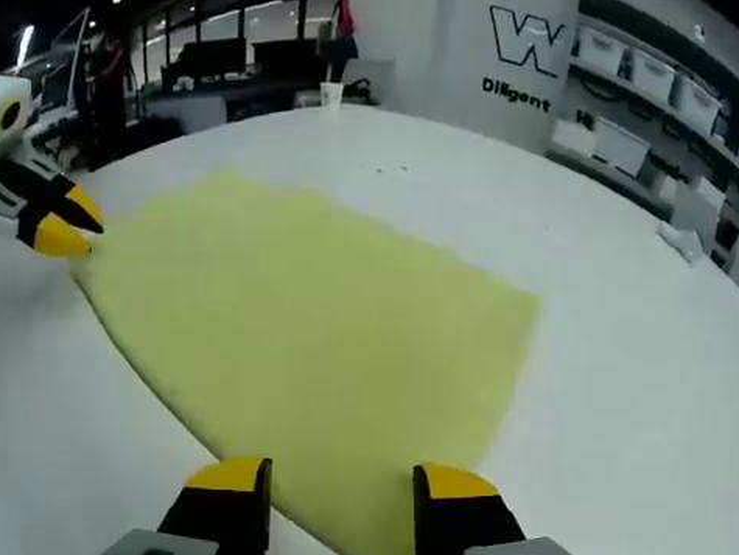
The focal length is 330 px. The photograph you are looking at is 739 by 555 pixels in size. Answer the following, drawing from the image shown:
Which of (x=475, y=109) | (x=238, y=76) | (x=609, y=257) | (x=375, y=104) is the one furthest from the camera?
(x=238, y=76)

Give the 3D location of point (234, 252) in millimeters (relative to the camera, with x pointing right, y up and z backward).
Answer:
(-105, 21, -241)

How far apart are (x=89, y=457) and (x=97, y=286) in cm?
14.9

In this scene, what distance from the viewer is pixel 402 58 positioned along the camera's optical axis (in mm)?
2026

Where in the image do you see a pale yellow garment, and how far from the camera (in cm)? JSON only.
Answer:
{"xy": [302, 328], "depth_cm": 18.8}

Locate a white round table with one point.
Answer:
(629,437)

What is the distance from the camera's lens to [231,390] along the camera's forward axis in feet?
0.488

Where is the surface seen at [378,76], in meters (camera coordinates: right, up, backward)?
(0.096, 1.382, -1.961)

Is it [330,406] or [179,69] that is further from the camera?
[179,69]

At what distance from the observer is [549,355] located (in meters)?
0.200

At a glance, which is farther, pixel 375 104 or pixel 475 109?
pixel 475 109

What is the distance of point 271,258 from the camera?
240 millimetres

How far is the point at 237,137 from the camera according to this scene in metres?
0.565

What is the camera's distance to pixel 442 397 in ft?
0.523

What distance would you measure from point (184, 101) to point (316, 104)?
975mm

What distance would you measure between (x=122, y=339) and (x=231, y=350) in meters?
0.079

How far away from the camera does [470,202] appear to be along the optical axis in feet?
1.286

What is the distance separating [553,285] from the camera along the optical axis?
0.894ft

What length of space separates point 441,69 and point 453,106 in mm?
323
